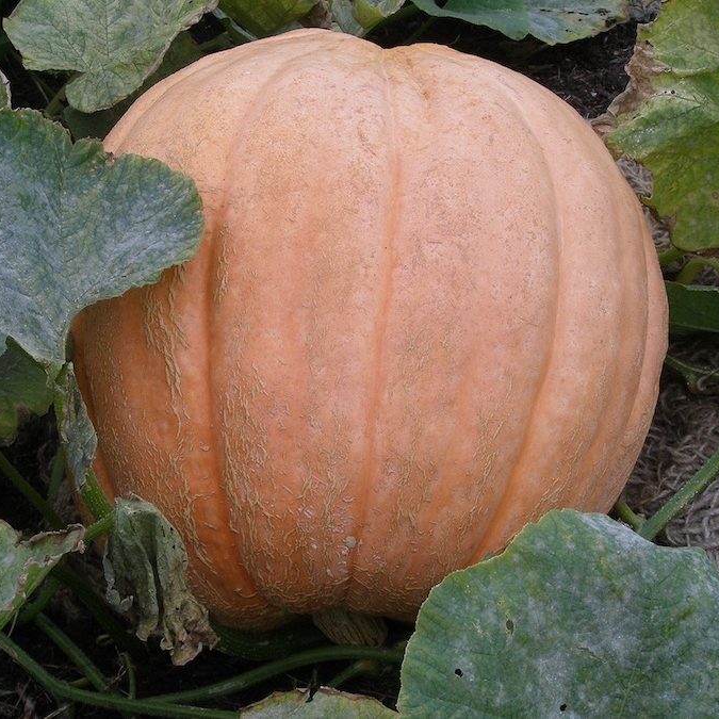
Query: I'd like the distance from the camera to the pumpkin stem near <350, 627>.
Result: Depth: 142.2 centimetres.
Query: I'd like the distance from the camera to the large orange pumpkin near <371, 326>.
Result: Depth: 125.5 centimetres.
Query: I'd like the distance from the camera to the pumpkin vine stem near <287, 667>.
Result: Depth: 141.2 centimetres.
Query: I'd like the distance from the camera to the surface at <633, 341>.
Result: Depth: 134.3 centimetres.
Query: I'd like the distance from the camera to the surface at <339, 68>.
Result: Depth: 134.9 centimetres.
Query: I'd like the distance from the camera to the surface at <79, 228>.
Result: Depth: 124.6 centimetres.
